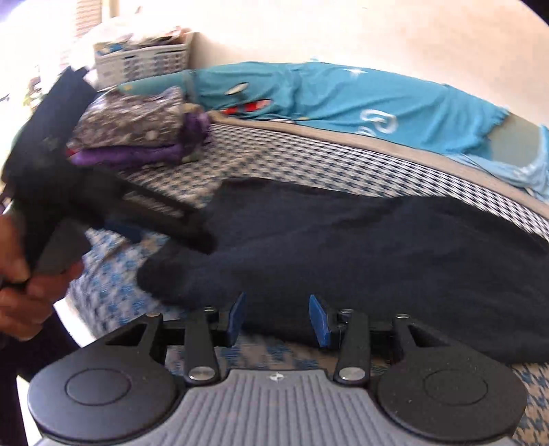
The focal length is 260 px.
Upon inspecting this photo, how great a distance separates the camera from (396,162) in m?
0.439

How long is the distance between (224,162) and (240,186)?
14.2 cm

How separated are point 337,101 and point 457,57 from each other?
334mm

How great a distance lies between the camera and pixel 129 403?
4.1 cm

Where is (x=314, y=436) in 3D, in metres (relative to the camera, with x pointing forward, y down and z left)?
(0.038, 0.037, -0.007)

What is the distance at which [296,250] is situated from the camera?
0.249 metres

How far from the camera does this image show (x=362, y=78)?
0.467 metres

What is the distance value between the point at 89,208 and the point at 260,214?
197 millimetres

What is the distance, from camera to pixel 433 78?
42.8 cm

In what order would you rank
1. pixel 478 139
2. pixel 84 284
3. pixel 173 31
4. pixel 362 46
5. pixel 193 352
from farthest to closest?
pixel 173 31 > pixel 362 46 > pixel 478 139 > pixel 84 284 > pixel 193 352

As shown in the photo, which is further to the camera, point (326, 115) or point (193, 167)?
point (326, 115)

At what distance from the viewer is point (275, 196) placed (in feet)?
1.059

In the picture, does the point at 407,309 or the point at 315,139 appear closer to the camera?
the point at 407,309

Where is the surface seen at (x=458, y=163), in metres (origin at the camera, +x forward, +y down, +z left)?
(0.403, -0.152, -0.366)

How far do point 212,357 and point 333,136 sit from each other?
1.785 feet

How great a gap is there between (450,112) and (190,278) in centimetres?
54.9

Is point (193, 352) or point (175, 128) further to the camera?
point (175, 128)

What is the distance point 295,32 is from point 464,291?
2.364 feet

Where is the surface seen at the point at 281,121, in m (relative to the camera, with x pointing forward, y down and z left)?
(0.577, -0.285, -0.013)

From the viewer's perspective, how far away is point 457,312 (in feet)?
0.578

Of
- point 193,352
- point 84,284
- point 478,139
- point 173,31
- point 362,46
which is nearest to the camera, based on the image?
point 193,352

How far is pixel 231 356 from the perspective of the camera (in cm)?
16.8

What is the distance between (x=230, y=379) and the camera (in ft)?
0.180
